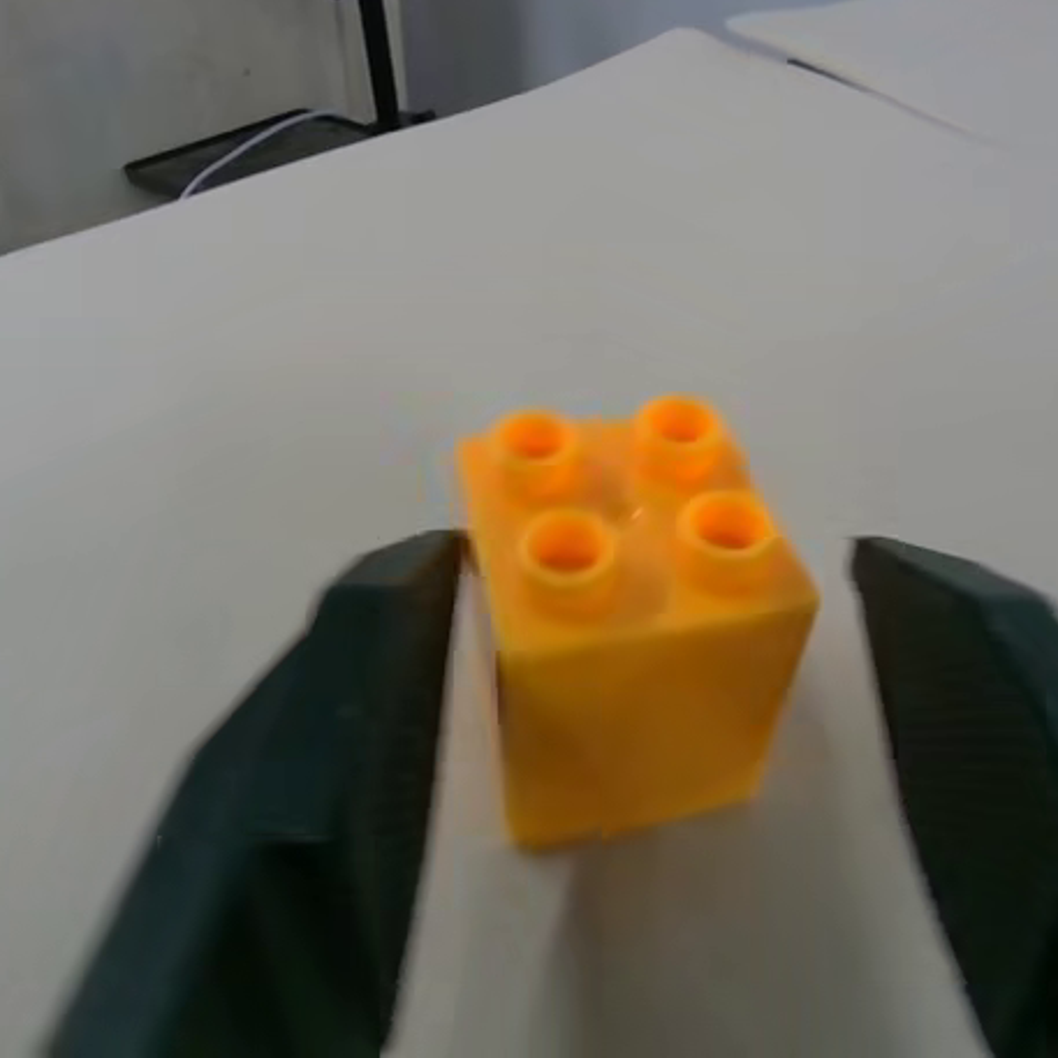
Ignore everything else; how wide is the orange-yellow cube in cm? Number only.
3.0

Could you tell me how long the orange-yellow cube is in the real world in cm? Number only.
4.6

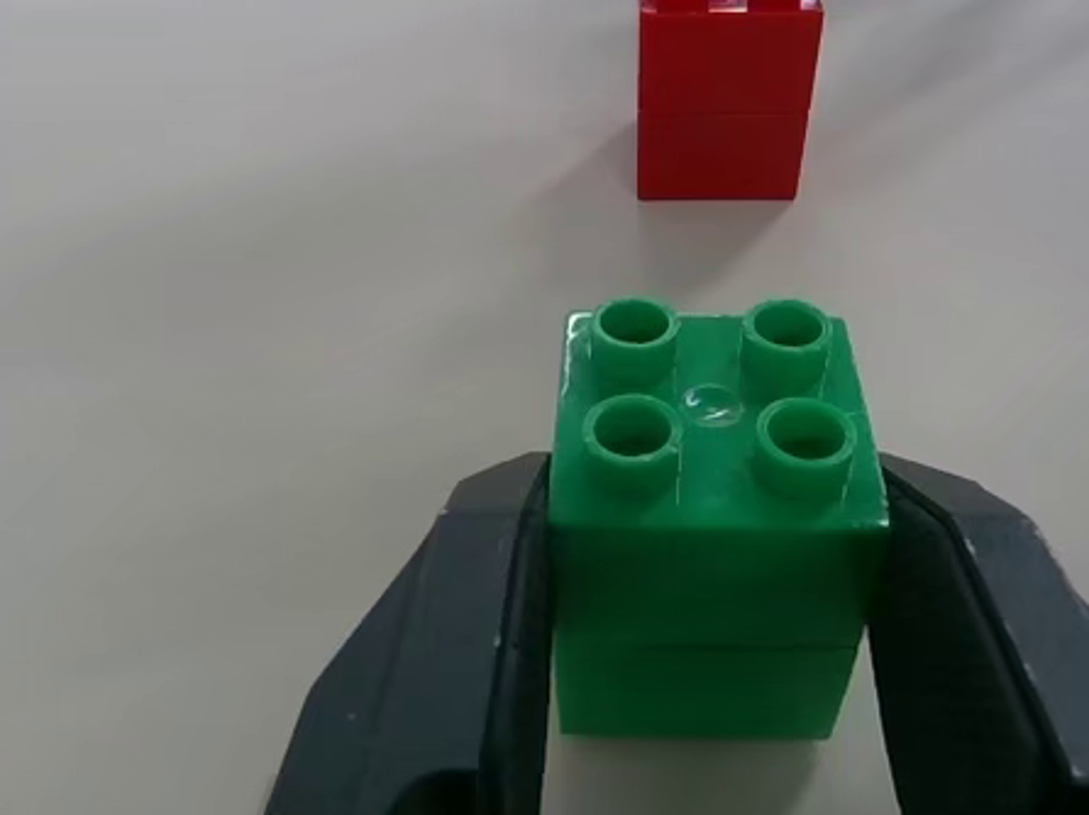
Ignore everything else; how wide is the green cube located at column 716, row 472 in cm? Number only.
2.9

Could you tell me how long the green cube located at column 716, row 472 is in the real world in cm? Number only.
4.4

